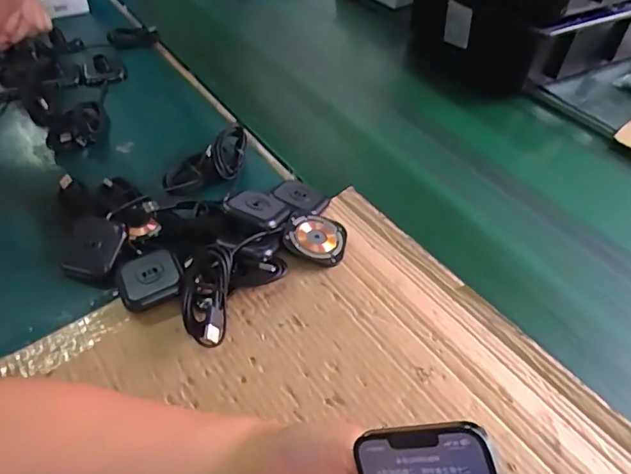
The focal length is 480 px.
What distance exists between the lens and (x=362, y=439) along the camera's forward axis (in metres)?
0.248

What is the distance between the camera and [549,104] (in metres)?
0.689

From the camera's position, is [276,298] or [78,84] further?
[78,84]

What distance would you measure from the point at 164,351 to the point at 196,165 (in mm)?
223

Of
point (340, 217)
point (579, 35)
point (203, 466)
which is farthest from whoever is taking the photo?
point (579, 35)

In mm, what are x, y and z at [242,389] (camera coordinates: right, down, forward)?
(-57, 120, 377)

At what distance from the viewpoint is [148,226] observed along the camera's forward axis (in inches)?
18.86

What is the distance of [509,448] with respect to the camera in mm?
348

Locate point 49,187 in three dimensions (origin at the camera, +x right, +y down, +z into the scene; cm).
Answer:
(-29.9, -5.5, 53.9)

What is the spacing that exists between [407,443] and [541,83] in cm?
61.9

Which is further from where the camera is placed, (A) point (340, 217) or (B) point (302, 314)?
(A) point (340, 217)

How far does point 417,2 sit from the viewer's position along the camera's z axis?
32.08 inches

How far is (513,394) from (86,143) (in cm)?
52.9

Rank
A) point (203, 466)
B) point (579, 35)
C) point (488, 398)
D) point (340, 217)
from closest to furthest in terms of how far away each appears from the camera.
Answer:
point (203, 466), point (488, 398), point (340, 217), point (579, 35)

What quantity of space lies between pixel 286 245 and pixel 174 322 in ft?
0.401

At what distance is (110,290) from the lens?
43.3 centimetres

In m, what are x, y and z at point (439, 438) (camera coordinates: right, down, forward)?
(0.059, 0.095, 0.227)

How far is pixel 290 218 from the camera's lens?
47.3 centimetres

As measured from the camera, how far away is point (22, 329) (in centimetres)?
41.7

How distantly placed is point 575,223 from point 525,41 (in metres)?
0.272

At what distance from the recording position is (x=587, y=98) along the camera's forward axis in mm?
716

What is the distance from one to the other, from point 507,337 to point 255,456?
249 millimetres

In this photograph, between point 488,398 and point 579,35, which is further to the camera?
point 579,35
